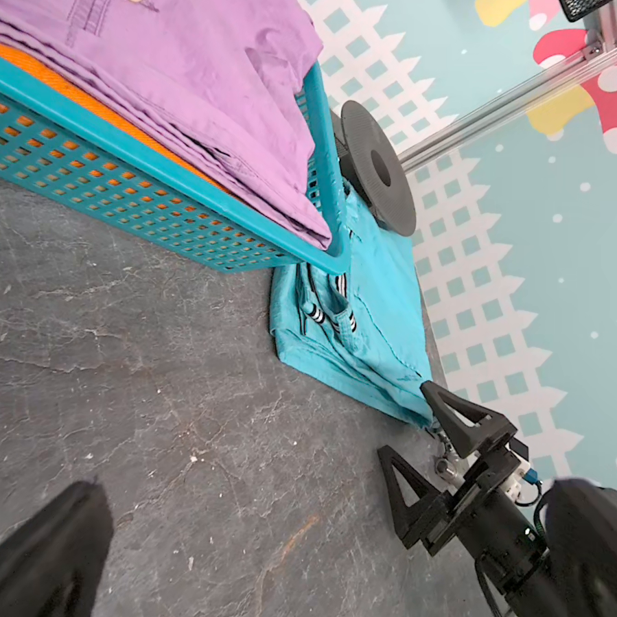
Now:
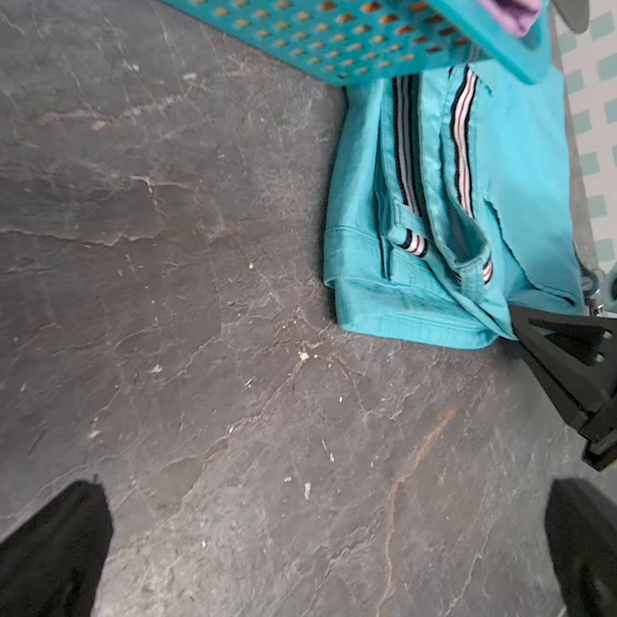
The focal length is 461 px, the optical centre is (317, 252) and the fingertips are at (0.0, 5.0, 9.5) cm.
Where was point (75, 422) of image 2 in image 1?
[34, 485]
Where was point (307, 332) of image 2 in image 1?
[196, 441]
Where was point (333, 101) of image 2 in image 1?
[224, 282]
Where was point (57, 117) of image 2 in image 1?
[45, 294]
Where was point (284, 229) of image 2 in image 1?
[184, 367]
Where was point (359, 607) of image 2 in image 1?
out of view
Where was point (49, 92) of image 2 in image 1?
[42, 279]
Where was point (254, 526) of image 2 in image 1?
[148, 584]
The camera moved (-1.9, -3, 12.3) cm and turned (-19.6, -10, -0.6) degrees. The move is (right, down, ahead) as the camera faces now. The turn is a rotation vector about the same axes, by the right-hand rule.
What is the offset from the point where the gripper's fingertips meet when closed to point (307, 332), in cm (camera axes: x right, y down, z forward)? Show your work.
Same point in image 1: (196, 441)
Lens distortion: small, but non-square pixels can throw off triangulation
Depth by eye ≈ 22.2 cm
Right of the camera ≈ -0.5 cm
Down from the camera ≈ 3.6 cm
Offset = (right, down, depth) − fingertips = (-0.5, 3.6, 22.2) − (0.0, 5.0, 9.5) = (-0.5, -1.4, 12.7) cm
Would closing now pinch that exact spot? no
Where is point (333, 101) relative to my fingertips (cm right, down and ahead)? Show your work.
Same point in image 1: (224, 282)
Lens distortion: small
With the camera's turn undone = (224, 282) rotated by (19.6, 10, 0.6) degrees = (305, 121)
Parallax in x = 305 − 333 = -28 px
Pixels from centre = 305 − 317 = -12 px
Depth = (focal length × move right − pixels from centre × move ahead) ÷ parallax = (461 × (-1.9) − (-12) × 12.3) ÷ (-28) = (-875.9 − (-147.6)) ÷ (-28) = -728.3 ÷ (-28) = 26.0 cm
Right of the camera ≈ 0.9 cm
Down from the camera ≈ -7.9 cm
Offset = (right, down, depth) − fingertips = (0.9, -7.9, 26.0) − (0.0, 5.0, 9.5) = (0.9, -12.9, 16.5) cm
Would closing now pinch that exact spot? no
